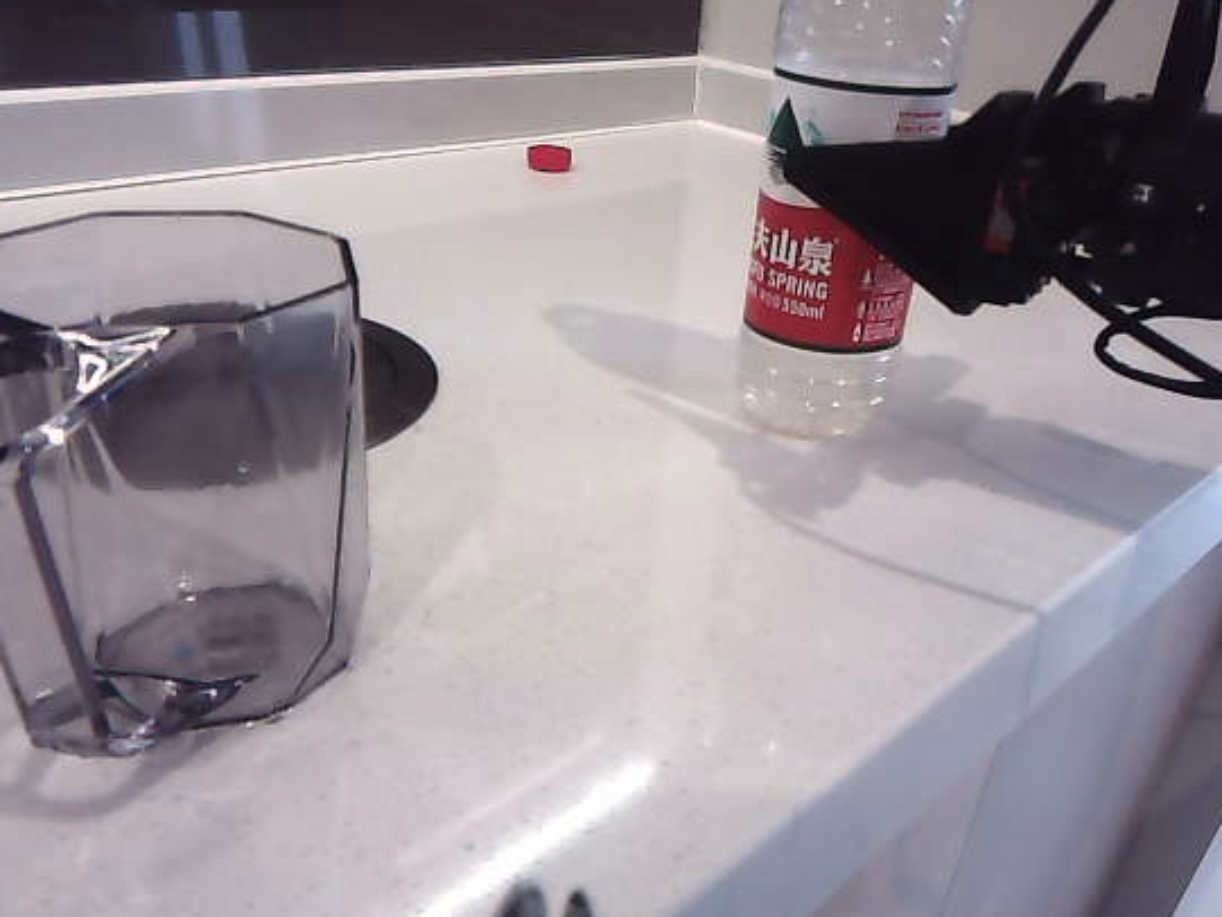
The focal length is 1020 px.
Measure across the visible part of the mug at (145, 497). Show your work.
Physical size: about 11.9 cm
Opposite edges: (126, 214), (163, 739)
Size in the image = sqrt((163 - 126)^2 + (739 - 214)^2) = 526 px
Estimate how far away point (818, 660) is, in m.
0.281
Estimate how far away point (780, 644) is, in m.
0.285
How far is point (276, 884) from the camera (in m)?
0.205
